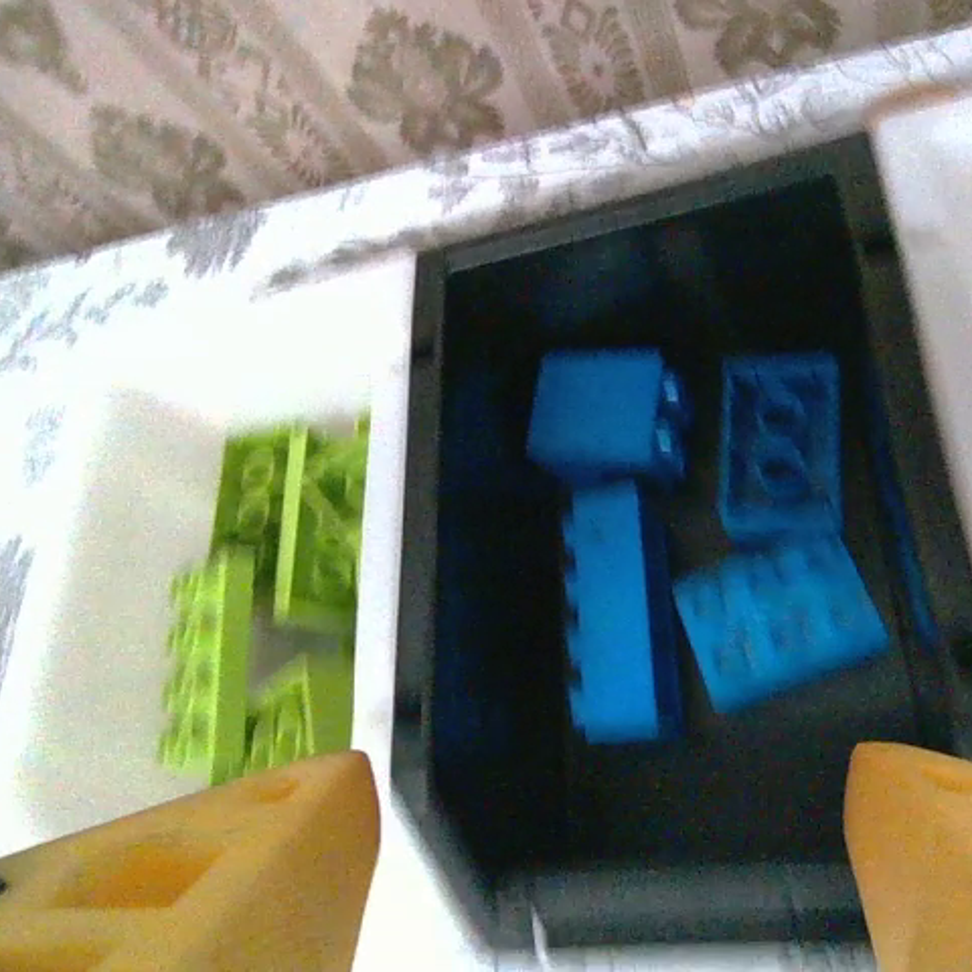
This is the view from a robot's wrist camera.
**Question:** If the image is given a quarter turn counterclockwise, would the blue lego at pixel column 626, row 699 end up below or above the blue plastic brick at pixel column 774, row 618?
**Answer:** Below.

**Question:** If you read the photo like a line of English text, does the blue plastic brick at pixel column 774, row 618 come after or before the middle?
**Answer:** After.

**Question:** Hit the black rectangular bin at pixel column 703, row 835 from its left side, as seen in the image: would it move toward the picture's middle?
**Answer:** No.

